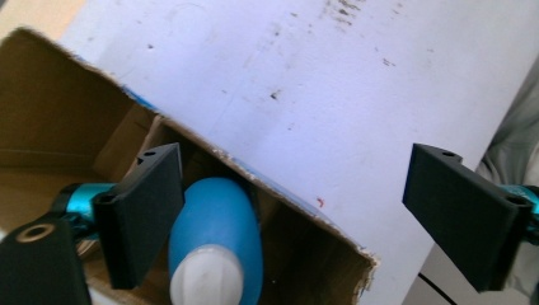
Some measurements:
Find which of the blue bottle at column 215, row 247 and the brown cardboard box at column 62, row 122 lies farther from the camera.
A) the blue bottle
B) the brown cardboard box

B

